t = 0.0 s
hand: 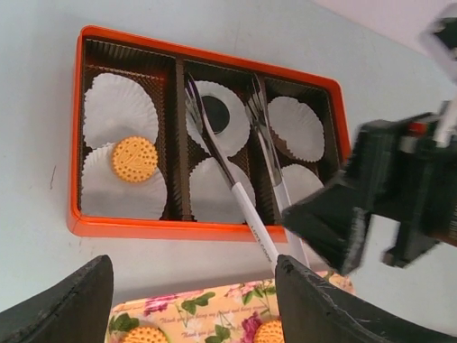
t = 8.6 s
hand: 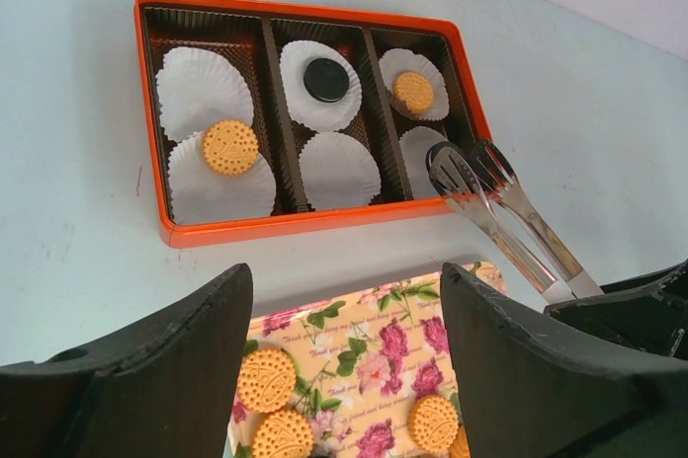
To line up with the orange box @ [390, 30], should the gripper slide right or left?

Right

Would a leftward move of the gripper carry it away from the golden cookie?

No

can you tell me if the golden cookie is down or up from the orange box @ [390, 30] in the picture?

Down

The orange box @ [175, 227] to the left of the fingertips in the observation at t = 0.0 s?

Yes

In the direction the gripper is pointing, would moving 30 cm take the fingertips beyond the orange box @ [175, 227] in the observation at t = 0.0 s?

Yes

